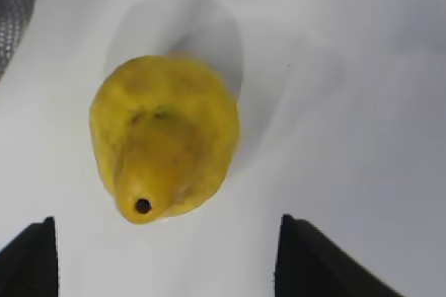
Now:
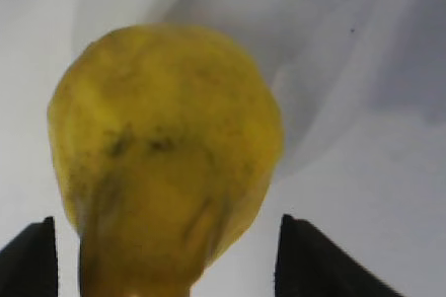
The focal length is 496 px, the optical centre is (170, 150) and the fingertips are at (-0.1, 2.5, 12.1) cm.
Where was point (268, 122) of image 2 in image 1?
[227, 109]
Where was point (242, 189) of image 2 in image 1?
[210, 146]
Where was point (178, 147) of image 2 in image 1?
[171, 116]
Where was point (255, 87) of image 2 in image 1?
[219, 89]
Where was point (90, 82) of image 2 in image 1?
[118, 85]
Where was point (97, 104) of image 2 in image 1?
[123, 96]
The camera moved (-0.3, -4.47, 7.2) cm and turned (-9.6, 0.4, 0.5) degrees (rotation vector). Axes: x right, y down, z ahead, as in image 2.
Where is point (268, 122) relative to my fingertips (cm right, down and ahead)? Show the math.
In image 1: (227, 109)
Lens distortion: small
Corrected for the turn = (227, 109) rotated by (9.6, -0.4, -0.5) degrees = (224, 23)
Parallax in y = 23 - 122 = -99 px
Pixels from centre = 23 - 150 = -127 px
Depth = (focal length * move down - pixels from centre * move ahead) / parallax = (496 * (-4.47) - (-127) * 7.2) / (-99) = (-2217.12 - (-914.4)) / (-99) = -1302.72 / (-99) = 13.2 cm
Right of the camera = (x - centre x) * depth / focal length = (268 - 170) * 13.2 / 496 = 2.6 cm
Down from the camera = (y - centre y) * depth / focal length = (122 - 150) * 13.2 / 496 = -0.7 cm
From the fingertips = (right, down, depth) - fingertips = (2.6, -0.7, 13.2) - (-0.1, 2.5, 12.1) = (2.7, -3.2, 1.1) cm
Between the fingers? no
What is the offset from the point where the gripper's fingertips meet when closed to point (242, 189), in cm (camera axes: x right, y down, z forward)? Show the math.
In image 1: (210, 146)
Lens distortion: small
Corrected for the turn = (210, 146) rotated by (9.6, -0.4, -0.5) degrees = (207, 62)
Parallax in y = 62 - 189 = -127 px
Pixels from centre = 62 - 150 = -88 px
Depth = (focal length * move down - pixels from centre * move ahead) / parallax = (496 * (-4.47) - (-88) * 7.2) / (-127) = (-2217.12 - (-633.6)) / (-127) = -1583.52 / (-127) = 12.5 cm
Right of the camera = (x - centre x) * depth / focal length = (242 - 170) * 12.5 / 496 = 1.8 cm
Down from the camera = (y - centre y) * depth / focal length = (189 - 150) * 12.5 / 496 = 1.0 cm
From the fingertips = (right, down, depth) - fingertips = (1.8, 1.0, 12.5) - (-0.1, 2.5, 12.1) = (1.9, -1.5, 0.4) cm
Between the fingers? maybe
